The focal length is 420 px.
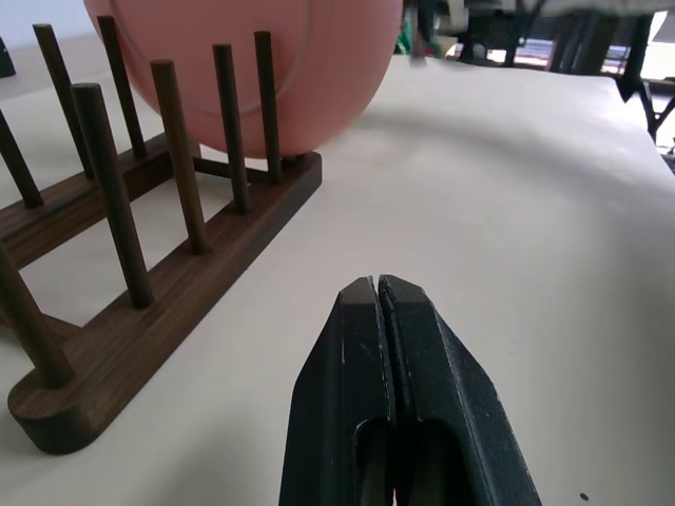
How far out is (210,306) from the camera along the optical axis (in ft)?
0.60

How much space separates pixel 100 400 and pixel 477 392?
12.4 centimetres

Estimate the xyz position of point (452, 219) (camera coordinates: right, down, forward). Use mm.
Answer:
(70, -22, 252)

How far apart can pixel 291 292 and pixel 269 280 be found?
0.56 inches

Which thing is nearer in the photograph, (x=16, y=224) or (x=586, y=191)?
(x=16, y=224)

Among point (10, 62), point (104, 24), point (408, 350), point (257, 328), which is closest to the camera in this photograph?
point (408, 350)

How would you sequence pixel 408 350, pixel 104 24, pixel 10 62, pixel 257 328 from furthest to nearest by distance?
pixel 10 62 > pixel 104 24 > pixel 257 328 > pixel 408 350

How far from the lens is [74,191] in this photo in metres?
0.24

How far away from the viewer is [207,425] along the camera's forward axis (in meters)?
0.14

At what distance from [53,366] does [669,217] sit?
0.34 meters

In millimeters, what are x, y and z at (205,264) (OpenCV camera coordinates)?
(-59, 4, 185)

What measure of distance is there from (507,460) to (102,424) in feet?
0.43

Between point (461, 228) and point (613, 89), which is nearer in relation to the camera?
point (461, 228)

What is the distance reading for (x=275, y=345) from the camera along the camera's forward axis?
17.0 centimetres

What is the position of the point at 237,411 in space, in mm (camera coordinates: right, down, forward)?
(-35, 55, 144)

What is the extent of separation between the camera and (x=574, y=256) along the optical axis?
22.6 cm

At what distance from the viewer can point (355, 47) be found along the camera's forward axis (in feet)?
0.68

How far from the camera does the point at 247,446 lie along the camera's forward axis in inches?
5.25

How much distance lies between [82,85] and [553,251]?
0.752ft

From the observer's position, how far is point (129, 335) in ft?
0.49

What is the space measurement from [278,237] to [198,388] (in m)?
0.10

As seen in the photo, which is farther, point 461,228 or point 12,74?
point 12,74

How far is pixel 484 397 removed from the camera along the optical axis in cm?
6.4
